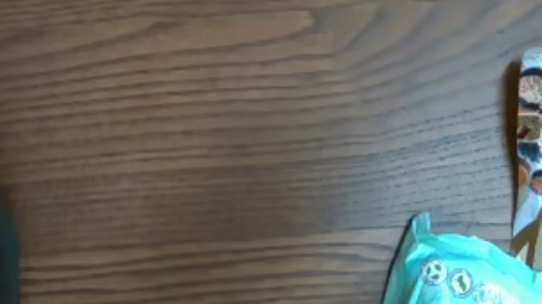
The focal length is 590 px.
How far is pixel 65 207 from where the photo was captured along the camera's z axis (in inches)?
13.27

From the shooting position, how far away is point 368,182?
1.031 ft

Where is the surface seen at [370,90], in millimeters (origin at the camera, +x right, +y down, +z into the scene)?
(55, -33, 321)

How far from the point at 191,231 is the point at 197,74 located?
0.085 meters

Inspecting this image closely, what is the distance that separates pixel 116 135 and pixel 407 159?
15.8cm

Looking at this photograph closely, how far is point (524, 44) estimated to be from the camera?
0.311m

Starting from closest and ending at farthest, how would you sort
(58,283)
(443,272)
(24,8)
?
(443,272) → (58,283) → (24,8)

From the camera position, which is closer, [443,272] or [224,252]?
[443,272]

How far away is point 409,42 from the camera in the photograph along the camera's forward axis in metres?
0.321

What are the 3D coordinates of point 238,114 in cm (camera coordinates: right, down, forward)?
(-1.6, -2.0, 33.0)

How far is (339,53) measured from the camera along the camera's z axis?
0.326m

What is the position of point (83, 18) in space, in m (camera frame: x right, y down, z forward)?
(-0.099, -0.071, 0.349)

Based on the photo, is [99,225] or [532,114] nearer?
[532,114]

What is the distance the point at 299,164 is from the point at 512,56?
13.2cm

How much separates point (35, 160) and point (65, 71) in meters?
0.051

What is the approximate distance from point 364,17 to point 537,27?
0.317 ft

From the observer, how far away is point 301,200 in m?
0.318

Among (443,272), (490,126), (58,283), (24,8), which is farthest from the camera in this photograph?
(24,8)

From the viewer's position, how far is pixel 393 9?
1.065ft

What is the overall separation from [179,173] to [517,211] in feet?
0.601

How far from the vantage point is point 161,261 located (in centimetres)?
32.6

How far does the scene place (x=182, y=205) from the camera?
0.328 meters

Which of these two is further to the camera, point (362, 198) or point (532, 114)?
point (362, 198)
